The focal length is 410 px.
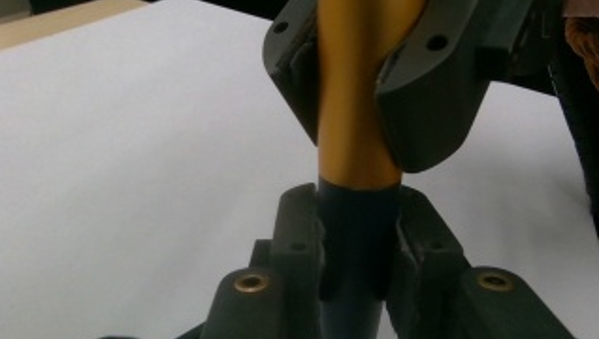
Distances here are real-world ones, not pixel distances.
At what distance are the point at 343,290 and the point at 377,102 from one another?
0.04 meters

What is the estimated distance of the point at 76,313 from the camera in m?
0.18

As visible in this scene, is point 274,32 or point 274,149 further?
point 274,149

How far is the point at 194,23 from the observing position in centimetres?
48.9

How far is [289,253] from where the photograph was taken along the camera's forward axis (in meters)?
0.07

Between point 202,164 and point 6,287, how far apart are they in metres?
0.13

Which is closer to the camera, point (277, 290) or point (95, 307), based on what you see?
point (277, 290)

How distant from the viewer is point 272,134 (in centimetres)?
31.9

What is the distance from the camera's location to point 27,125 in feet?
0.95

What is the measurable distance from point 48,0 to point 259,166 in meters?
1.25

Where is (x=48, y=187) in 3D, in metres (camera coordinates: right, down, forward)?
(-0.147, 0.011, 0.242)

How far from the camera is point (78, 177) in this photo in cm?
25.2

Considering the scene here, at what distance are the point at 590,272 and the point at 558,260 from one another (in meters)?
0.02

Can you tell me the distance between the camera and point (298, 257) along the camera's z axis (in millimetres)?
70

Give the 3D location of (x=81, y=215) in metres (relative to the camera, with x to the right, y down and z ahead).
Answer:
(-0.120, 0.026, 0.227)

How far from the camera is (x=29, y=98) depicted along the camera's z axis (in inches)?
12.39

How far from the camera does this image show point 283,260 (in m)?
0.07

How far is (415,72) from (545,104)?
0.45 meters

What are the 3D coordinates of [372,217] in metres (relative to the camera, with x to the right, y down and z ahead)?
(0.013, 0.008, 0.070)

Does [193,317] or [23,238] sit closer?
[193,317]

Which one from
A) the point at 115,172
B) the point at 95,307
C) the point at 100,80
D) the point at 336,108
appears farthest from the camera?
the point at 100,80

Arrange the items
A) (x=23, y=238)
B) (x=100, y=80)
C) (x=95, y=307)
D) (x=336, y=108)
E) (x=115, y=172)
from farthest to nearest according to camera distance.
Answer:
(x=100, y=80), (x=115, y=172), (x=23, y=238), (x=95, y=307), (x=336, y=108)

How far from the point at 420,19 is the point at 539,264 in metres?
0.23
